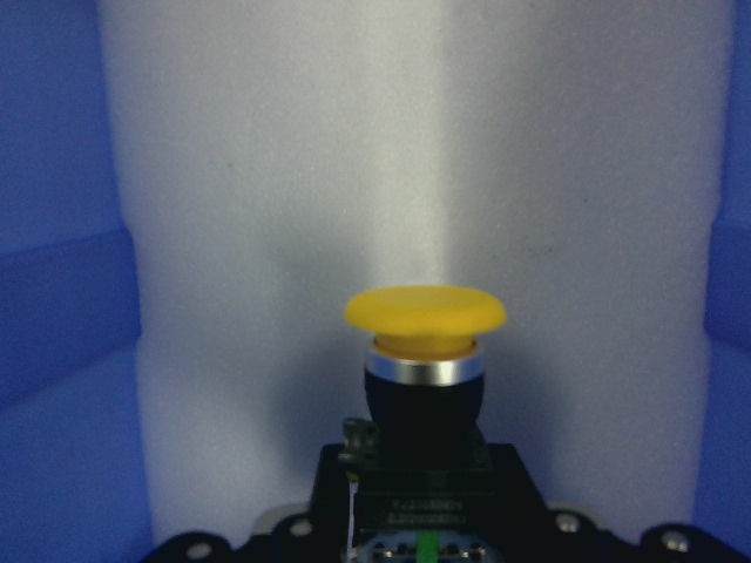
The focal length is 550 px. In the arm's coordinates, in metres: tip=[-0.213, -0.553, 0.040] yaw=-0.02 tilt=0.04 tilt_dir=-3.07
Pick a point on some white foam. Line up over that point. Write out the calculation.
White foam: at (317, 153)
Going straight down, the gripper lands at: (418, 477)
Gap right in the picture ≈ -0.028 m
Gap up in the picture ≈ 0.095 m
Picture right, in the arm's axes = (cos(yaw), sin(yaw)) = (cos(-0.02), sin(-0.02)) = (1.000, -0.020)
Picture up, in the arm's axes = (-sin(yaw), cos(yaw)) = (0.020, 1.000)
Move = gap right × picture right + gap up × picture up = -0.028 × (1.000, -0.020) + 0.095 × (0.020, 1.000) = (-0.026, 0.096) m
Target = tip + move = (-0.213, -0.553) + (-0.026, 0.096) = (-0.239, -0.457) m
Length of the move = √((-0.026)² + 0.096²) = 0.099 m
Lined up before moving (within 0.02 m)? 0.099 ≥ 0.02, so no
